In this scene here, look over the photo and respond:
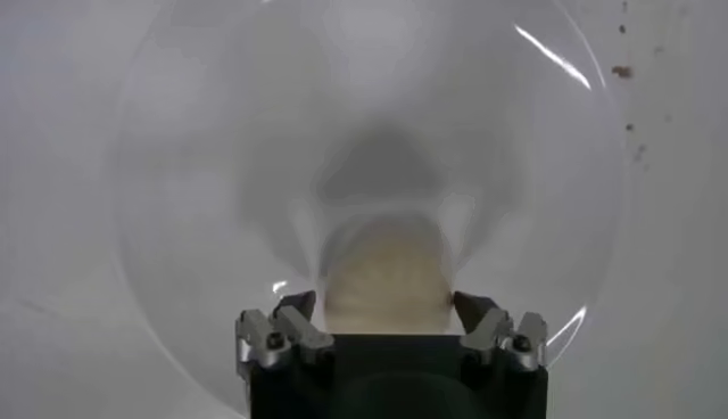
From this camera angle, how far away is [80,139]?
23.1cm

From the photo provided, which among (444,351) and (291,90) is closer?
(444,351)

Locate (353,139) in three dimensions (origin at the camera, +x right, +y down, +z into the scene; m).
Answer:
(-0.010, -0.046, 0.238)

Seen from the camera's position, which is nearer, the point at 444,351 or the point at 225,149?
the point at 444,351

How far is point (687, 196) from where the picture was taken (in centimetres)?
26.4

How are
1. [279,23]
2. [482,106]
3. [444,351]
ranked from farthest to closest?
[482,106] → [279,23] → [444,351]

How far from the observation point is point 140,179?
216 mm

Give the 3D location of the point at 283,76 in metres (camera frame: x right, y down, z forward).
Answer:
(-0.053, -0.083, 0.231)

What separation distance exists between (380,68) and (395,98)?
21 mm

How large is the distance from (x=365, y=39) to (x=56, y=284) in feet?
0.814

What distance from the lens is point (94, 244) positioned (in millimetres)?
234

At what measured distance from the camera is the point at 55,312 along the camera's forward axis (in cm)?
23.3

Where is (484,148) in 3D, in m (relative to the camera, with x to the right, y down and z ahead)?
(0.077, -0.041, 0.246)

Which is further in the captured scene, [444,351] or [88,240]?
[88,240]

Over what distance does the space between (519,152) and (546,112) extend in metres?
0.030

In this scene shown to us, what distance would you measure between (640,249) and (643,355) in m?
0.078

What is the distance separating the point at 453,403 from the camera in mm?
120

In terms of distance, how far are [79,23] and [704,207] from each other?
43.8 cm

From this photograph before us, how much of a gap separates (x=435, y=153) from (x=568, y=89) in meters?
0.092

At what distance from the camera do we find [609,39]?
254mm

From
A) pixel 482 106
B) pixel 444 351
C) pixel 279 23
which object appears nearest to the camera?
pixel 444 351

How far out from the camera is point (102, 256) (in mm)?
234

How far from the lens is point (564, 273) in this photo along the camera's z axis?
0.815 ft
